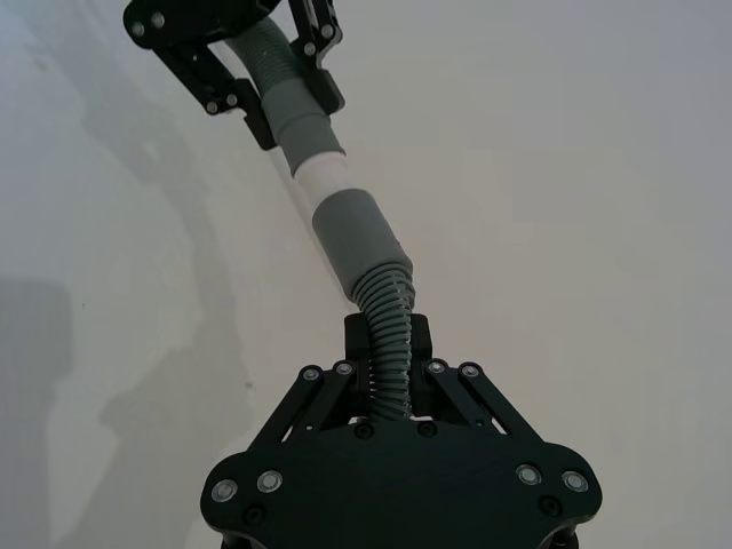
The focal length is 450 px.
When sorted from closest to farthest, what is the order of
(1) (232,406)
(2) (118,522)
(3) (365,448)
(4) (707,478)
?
(3) (365,448), (2) (118,522), (1) (232,406), (4) (707,478)

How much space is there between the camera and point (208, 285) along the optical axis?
31.5 cm

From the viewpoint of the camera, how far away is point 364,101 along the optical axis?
0.475 metres

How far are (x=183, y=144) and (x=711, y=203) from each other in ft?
1.693

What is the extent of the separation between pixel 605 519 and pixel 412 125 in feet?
1.351

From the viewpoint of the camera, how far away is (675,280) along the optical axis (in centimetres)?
43.3

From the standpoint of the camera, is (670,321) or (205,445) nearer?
(205,445)

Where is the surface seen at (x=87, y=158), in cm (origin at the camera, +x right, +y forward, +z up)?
(-18.2, 28.9, 7.5)

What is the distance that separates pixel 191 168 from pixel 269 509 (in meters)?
0.309

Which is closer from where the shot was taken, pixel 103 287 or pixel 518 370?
pixel 103 287

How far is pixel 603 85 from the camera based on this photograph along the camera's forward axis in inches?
19.69

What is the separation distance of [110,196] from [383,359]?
229 mm

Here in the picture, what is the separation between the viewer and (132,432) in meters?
0.234

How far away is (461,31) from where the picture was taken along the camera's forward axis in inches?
19.32

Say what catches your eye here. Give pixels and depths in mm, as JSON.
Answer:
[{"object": "socket", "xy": [359, 237], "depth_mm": 175}]

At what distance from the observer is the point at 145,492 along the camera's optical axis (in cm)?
22.6

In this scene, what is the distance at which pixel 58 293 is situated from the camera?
0.238m

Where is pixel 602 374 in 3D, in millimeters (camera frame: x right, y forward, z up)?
(212, 404, -91)
